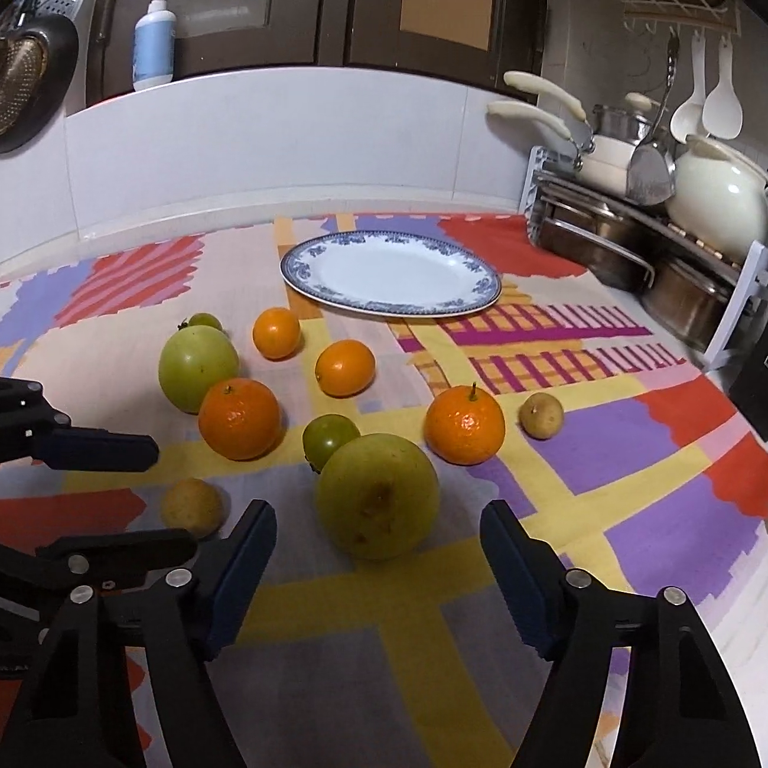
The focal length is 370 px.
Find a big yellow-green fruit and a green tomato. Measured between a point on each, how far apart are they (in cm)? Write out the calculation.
Big yellow-green fruit: at (377, 489), depth ≈ 11.6 cm
Green tomato: at (328, 433), depth ≈ 16.2 cm
Difference in the image plane ≈ 2.7 cm
Depth difference = 16.2 - 11.6 = 4.6 cm
Total distance = sqrt(difference in the image plane^2 + depth difference^2) = sqrt(2.7^2 + 4.6^2) = 5.3 cm
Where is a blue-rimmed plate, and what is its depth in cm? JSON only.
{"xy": [374, 273], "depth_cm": 34.5}
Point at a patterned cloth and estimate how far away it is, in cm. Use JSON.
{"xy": [397, 662], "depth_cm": 10.7}
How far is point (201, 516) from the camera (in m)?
0.130
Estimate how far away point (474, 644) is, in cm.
11.1
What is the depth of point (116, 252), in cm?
39.2
